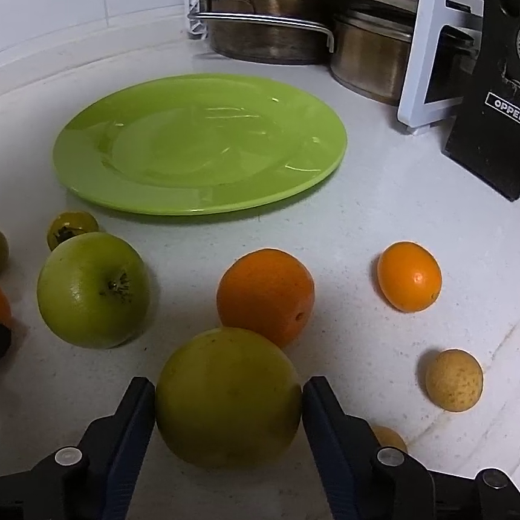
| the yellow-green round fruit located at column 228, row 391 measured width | 4.4 centimeters |
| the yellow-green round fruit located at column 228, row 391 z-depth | 10.1 centimeters |
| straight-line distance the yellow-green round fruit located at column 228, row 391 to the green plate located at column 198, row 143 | 21.5 centimeters |
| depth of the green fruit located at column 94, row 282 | 13.5 centimeters |
